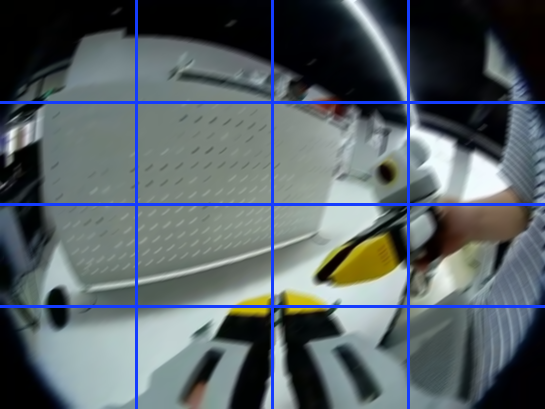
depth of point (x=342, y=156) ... 433.8 centimetres
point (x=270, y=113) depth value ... 32.0 centimetres
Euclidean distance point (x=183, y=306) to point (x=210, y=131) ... 31.3 centimetres
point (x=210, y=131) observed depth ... 26.6 centimetres
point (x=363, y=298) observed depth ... 35.4 centimetres
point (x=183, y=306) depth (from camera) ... 26.5 centimetres
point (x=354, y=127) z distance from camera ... 414.4 centimetres
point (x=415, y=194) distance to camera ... 14.4 centimetres
